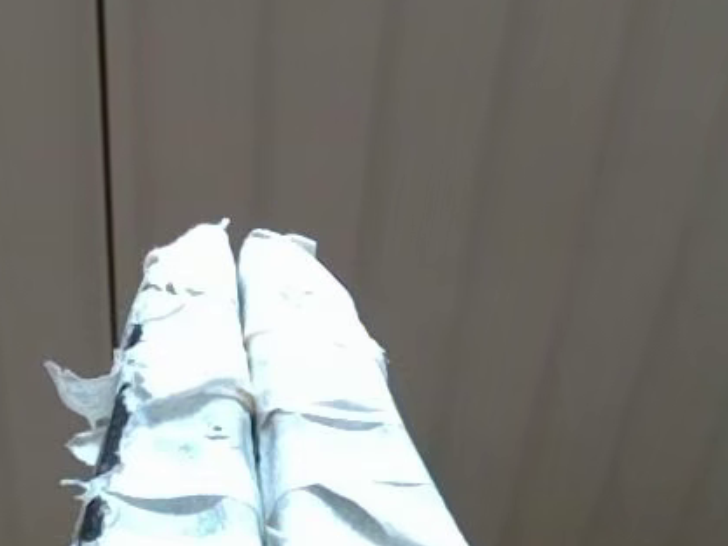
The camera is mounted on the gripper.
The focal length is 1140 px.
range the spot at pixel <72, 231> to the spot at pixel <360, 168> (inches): 4.6
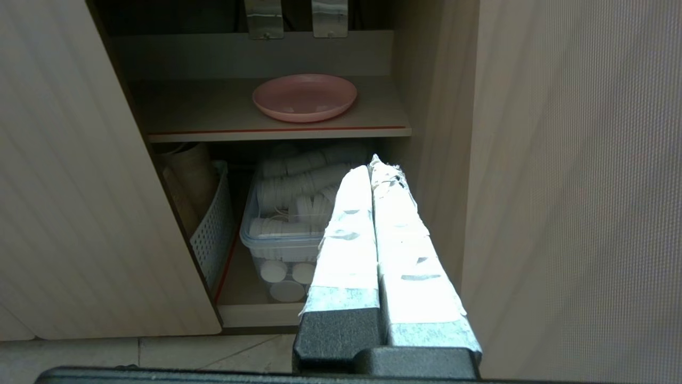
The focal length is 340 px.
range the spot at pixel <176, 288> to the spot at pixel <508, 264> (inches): 23.9
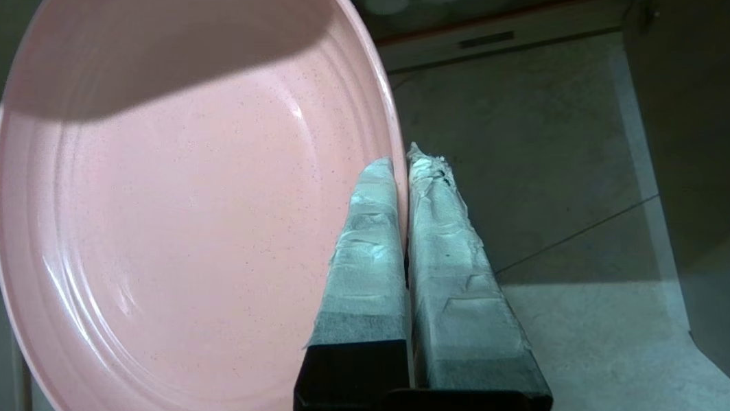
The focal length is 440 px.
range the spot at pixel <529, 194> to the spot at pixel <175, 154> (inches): 22.6
